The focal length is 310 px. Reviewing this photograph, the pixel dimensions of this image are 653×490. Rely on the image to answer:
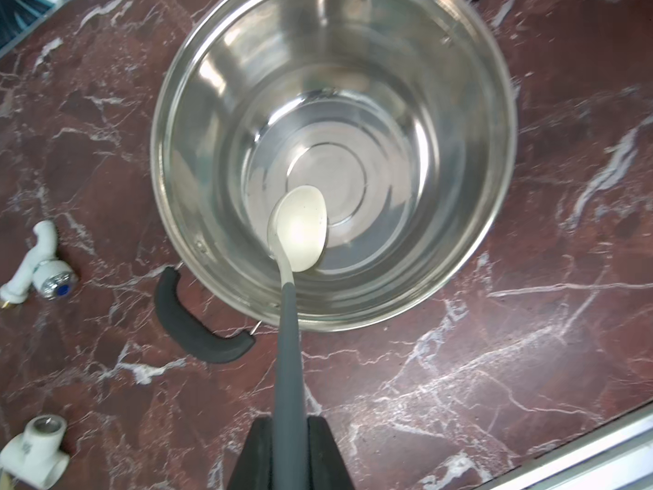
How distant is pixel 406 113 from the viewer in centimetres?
32.3

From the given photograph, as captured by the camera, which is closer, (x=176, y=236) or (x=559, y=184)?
(x=176, y=236)

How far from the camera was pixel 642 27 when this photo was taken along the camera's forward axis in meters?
0.343

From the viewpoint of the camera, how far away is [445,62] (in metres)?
0.256

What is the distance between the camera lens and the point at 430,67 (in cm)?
26.9

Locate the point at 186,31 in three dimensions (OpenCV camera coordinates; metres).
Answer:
(-0.173, -0.245, 0.366)

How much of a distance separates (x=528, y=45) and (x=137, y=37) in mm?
445

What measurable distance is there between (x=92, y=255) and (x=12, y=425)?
0.739 feet

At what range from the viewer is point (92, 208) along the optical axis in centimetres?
35.3

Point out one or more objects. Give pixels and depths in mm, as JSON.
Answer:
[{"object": "stainless-steel pot", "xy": [445, 122], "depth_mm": 278}, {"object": "spoon", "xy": [287, 323], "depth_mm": 131}, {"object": "white pipe tee", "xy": [36, 452], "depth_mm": 297}, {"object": "white tap fitting", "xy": [36, 265], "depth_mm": 321}]

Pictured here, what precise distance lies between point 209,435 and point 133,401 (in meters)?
0.099

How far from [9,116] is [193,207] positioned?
0.361m

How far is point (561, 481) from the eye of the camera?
310 millimetres

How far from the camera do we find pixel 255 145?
32.7cm

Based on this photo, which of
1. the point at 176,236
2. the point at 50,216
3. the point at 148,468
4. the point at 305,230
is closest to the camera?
the point at 176,236

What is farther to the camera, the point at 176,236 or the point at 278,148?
the point at 278,148

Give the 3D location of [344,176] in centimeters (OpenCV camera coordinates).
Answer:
(1.7, -6.9, 34.3)

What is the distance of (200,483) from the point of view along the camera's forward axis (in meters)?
0.321
